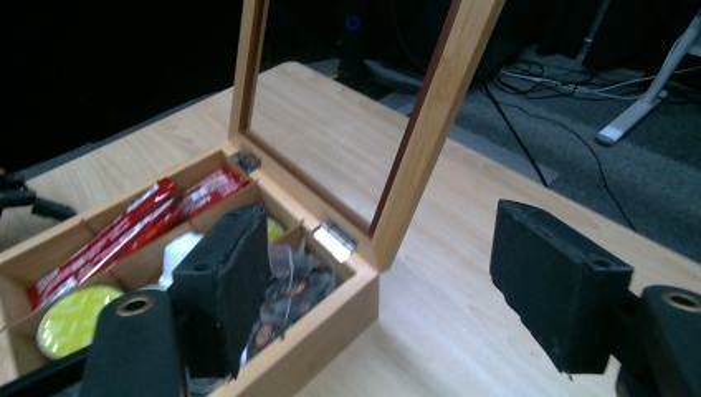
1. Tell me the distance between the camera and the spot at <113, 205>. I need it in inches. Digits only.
12.7
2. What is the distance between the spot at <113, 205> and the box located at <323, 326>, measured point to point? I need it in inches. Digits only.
8.9
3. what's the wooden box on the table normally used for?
storing small items
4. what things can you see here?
there's an open wooden box with red packets, a yellow-green round item and plastic-wrapped things inside, on a wooden table, with black gripper fingers in front and cables on the floor behind.
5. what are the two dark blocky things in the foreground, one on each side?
they're the fingers of the gripper.
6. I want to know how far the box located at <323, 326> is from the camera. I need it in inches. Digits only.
9.7
